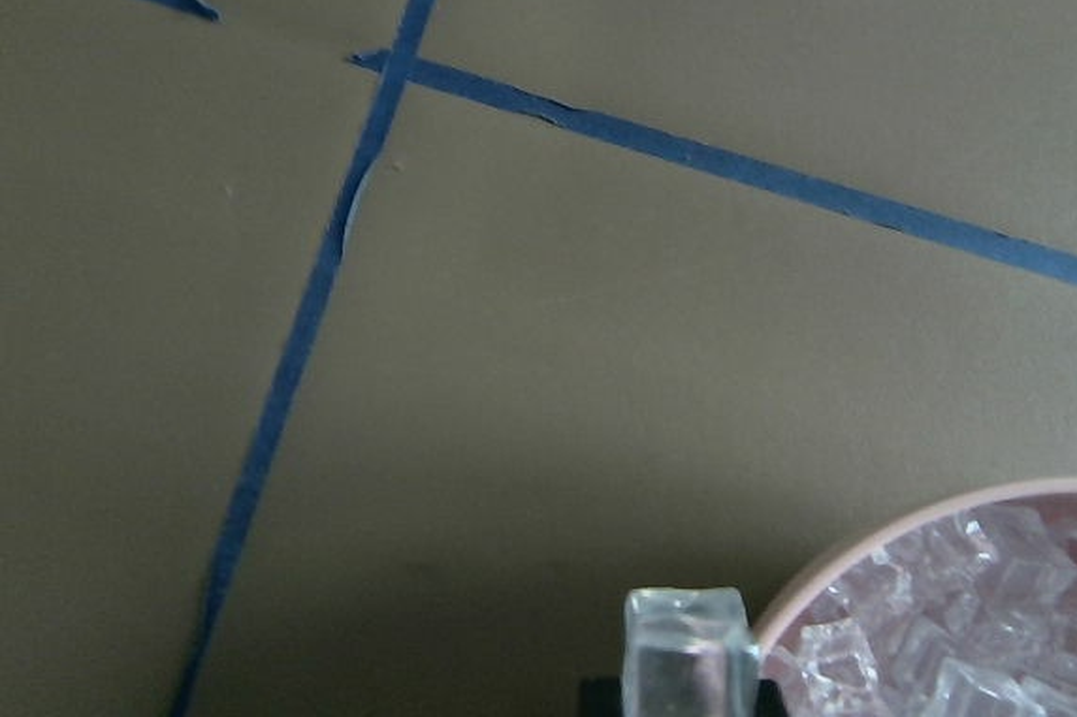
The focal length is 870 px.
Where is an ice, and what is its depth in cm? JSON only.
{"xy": [691, 652], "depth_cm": 14.1}
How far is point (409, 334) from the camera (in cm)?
32.1
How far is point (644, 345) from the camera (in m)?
0.315
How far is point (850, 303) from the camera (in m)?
0.312
